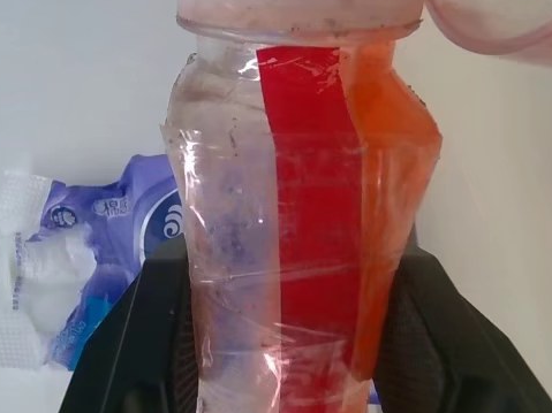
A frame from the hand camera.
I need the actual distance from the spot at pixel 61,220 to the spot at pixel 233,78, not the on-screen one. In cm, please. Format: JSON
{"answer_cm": 52.6}
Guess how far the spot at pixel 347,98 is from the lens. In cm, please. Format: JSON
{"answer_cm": 6.5}
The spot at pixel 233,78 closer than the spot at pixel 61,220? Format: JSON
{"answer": true}
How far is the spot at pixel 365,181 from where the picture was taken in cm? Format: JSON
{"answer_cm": 6.3}
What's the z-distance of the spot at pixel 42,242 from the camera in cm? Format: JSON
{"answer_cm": 52.7}
